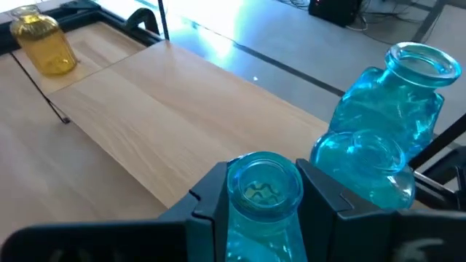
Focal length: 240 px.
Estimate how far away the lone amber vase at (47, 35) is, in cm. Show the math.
True span ≈ 6.4 cm
Edges: (26, 52), (60, 27)
Span in pixels = √((60 − 26)² + (52 − 27)²) = 42 px
Distance from the camera = focal length × true span ÷ span in pixels = 240 × 6.4 ÷ 42 = 36.6 cm
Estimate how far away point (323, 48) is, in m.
2.193
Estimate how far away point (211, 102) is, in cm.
31.1
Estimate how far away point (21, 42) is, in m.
0.354
